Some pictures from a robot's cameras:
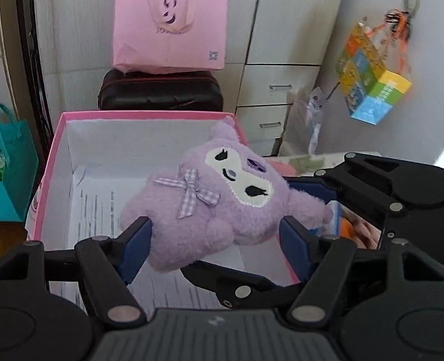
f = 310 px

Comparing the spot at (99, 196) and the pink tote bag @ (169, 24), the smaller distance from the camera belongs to the spot at (99, 196).
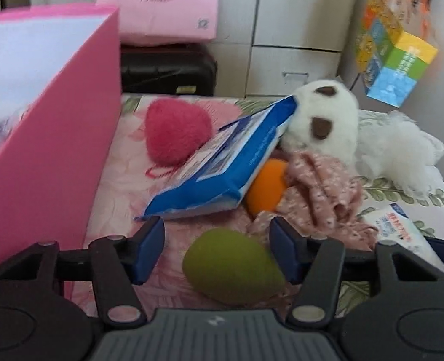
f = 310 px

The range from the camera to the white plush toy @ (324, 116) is 230 mm.
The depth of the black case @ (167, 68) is 723 mm.
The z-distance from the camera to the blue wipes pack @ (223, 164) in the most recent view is 187 mm.
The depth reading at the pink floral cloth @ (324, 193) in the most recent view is 178 mm.
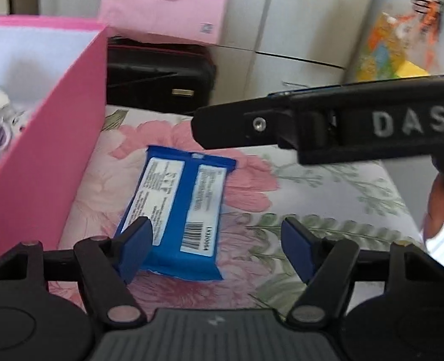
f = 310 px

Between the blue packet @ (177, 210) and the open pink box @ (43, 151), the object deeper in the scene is the blue packet.
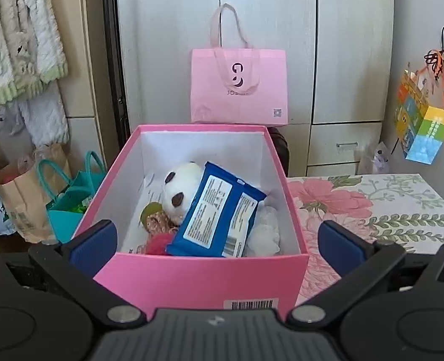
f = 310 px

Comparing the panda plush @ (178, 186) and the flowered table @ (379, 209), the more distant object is the flowered table.
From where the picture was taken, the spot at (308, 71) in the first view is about 1169 mm away.
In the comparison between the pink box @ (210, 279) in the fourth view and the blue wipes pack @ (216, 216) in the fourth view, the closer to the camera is the pink box.
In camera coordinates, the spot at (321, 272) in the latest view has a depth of 360 mm.
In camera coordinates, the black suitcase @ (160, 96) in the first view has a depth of 812 mm.
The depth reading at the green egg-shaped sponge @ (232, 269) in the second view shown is 147 mm.
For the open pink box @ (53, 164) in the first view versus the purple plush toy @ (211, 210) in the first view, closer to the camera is the purple plush toy.
